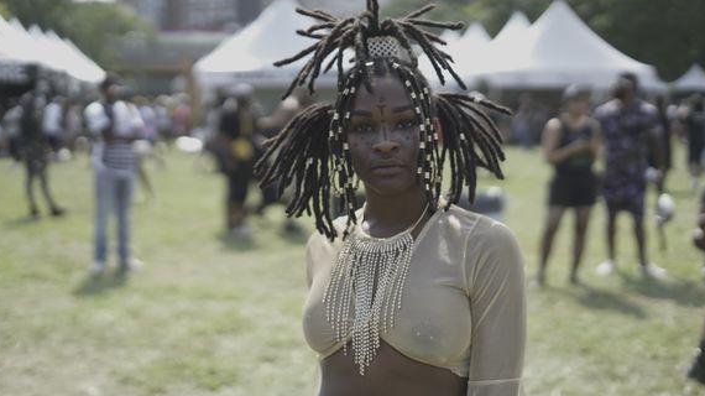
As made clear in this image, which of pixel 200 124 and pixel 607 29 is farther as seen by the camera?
pixel 200 124

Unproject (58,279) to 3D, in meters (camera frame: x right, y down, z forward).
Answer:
(-2.95, 0.81, 8.20)

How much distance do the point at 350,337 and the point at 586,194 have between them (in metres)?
5.71

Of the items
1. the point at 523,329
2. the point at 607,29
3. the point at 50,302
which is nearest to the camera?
the point at 523,329

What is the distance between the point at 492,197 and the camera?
692 cm

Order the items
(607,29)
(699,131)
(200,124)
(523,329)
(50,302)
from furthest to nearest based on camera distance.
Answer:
(200,124) > (699,131) > (50,302) > (607,29) > (523,329)

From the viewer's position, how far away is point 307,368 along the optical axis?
549cm

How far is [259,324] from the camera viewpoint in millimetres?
6560

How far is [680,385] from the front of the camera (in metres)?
5.10

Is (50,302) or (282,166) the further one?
(50,302)

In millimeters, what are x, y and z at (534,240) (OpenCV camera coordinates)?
(2363, 553, 10635)

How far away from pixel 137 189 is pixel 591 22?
43.0ft

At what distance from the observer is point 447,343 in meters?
2.05

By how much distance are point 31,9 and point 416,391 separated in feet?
56.9

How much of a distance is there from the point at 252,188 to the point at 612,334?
8.02 metres

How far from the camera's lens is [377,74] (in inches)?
88.1

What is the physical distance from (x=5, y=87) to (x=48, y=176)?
30.9 feet

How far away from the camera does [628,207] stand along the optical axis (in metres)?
7.86

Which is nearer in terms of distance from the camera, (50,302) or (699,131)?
(50,302)

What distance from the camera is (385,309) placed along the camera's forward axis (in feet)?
7.10

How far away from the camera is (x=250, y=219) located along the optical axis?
12168 mm

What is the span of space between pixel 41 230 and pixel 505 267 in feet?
33.4

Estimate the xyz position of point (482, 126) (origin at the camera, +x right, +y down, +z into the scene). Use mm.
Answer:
(404, -220, 2544)
